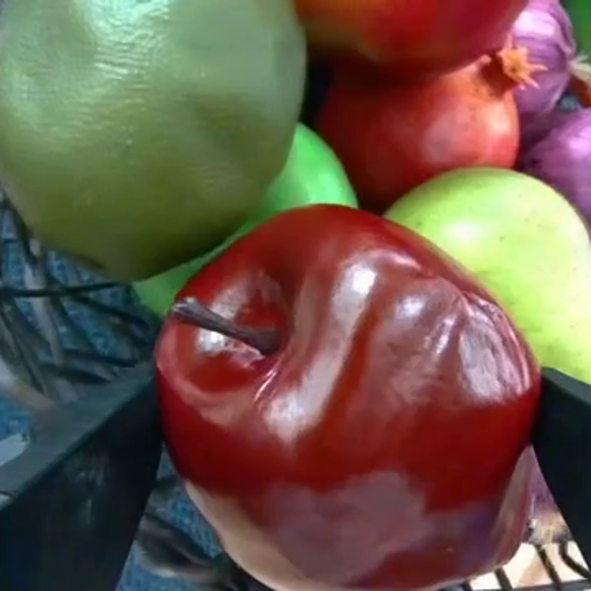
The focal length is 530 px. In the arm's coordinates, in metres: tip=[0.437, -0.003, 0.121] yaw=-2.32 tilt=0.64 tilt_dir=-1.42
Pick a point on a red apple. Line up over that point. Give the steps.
Red apple: at (347, 394)
Going straight down, the gripper lands at: (357, 392)
Error right in the image ≈ -0.016 m
Error up in the image ≈ 0.001 m
Image right, in the arm's axes = (cos(yaw), sin(yaw)) = (cos(-2.32), sin(-2.32)) = (-0.681, -0.732)
Image up, in the arm's axes = (-sin(yaw), cos(yaw)) = (0.732, -0.681)
Move = error right × image right + error up × image up = -0.016 × (-0.681, -0.732) + 0.001 × (0.732, -0.681) = (0.012, 0.011) m
Target = tip + move = (0.437, -0.003) + (0.012, 0.011) = (0.449, 0.008) m
Distance to move = √(0.012² + 0.011²) = 0.016 m
Lined up already (within 0.02 m)? 0.016 < 0.02, so yes
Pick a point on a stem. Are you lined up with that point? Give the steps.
Stem: at (220, 324)
Going straight down, the gripper lands at: (357, 392)
Error right in the image ≈ -0.031 m
Error up in the image ≈ 0.012 m
Image right, in the arm's axes = (cos(yaw), sin(yaw)) = (cos(-2.32), sin(-2.32)) = (-0.681, -0.732)
Image up, in the arm's axes = (-sin(yaw), cos(yaw)) = (0.732, -0.681)
Move = error right × image right + error up × image up = -0.031 × (-0.681, -0.732) + 0.012 × (0.732, -0.681) = (0.030, 0.015) m
Target = tip + move = (0.437, -0.003) + (0.030, 0.015) = (0.467, 0.012) m
Distance to move = √(0.030² + 0.015²) = 0.034 m
Lined up (within 0.02 m)? 0.034 ≥ 0.02, so no
